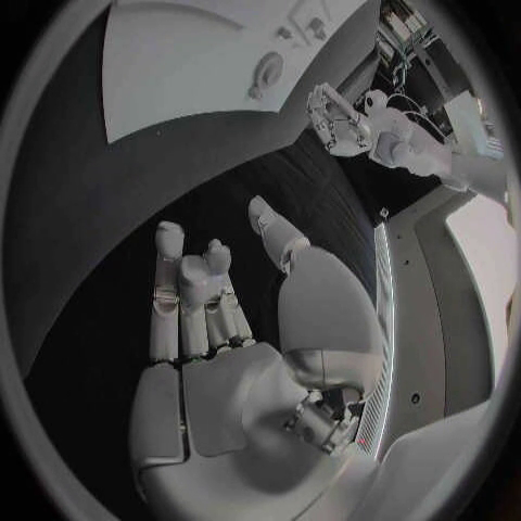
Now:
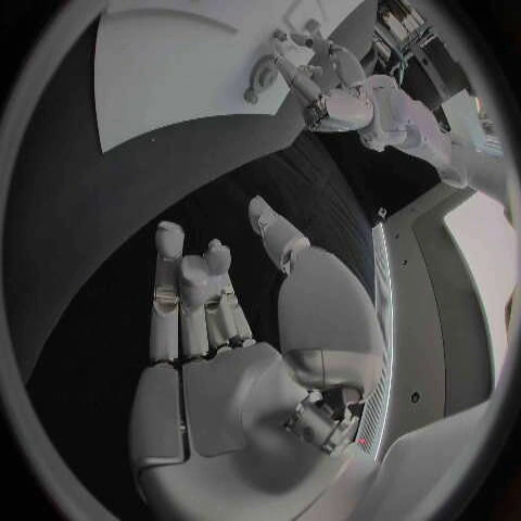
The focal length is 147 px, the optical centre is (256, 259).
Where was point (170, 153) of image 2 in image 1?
[174, 148]
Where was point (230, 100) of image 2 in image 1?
[235, 96]
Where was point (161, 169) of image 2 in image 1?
[164, 165]
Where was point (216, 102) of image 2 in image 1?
[220, 98]
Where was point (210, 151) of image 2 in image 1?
[213, 147]
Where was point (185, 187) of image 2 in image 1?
[187, 183]
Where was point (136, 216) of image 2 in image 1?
[138, 212]
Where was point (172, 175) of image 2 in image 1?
[174, 171]
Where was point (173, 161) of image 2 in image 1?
[176, 156]
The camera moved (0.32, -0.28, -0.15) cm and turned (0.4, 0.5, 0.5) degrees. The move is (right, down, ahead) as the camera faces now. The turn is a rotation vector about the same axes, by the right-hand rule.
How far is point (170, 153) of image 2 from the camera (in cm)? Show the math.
Same point in image 1: (174, 148)
Lens distortion: too large to triangulate
Depth ~ 18.6 cm
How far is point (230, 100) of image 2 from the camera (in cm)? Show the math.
Same point in image 1: (235, 96)
Lens distortion: too large to triangulate
Depth ~ 18.3 cm
